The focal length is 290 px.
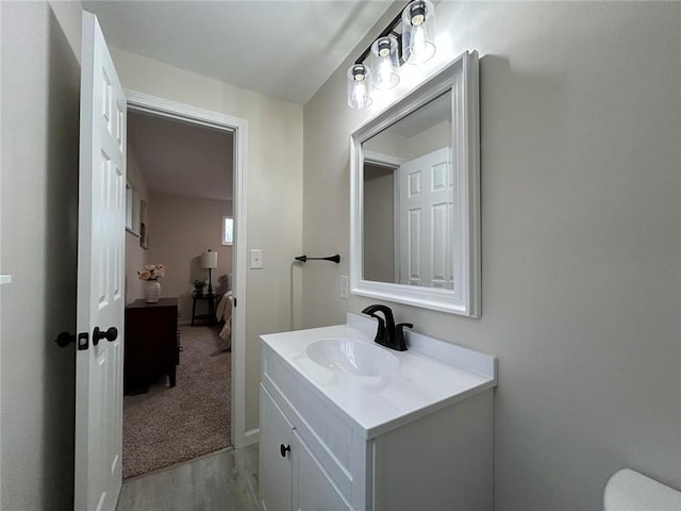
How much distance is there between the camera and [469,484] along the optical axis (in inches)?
30.8

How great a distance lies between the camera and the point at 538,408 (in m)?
0.76

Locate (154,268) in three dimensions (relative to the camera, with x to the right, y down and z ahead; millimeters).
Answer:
(-1795, 129, 2762)

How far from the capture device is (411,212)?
1.21 m

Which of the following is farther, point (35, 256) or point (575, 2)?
point (35, 256)

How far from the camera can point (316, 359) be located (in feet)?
3.84

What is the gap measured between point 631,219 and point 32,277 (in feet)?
5.12

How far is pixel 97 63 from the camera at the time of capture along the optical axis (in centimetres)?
99

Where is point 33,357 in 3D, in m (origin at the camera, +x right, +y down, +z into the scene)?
(-0.91, 0.30, 0.85)

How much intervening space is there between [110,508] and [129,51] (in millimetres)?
2186

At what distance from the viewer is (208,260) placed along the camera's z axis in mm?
5211

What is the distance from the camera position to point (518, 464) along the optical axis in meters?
0.80

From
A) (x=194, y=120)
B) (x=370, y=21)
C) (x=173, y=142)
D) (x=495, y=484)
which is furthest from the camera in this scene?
(x=173, y=142)

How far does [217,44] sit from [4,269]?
4.52 ft

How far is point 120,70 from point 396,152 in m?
1.52

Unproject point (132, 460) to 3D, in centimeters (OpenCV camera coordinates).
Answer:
(-118, 117, 162)

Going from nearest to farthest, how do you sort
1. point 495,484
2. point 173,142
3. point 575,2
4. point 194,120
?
point 575,2, point 495,484, point 194,120, point 173,142

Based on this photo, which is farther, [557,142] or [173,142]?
[173,142]

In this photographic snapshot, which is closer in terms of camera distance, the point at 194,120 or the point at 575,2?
the point at 575,2

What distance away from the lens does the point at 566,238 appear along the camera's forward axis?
712 millimetres

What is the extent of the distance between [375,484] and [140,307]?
8.22ft

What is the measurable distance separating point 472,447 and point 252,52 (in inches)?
77.8

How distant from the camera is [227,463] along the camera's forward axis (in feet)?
5.36
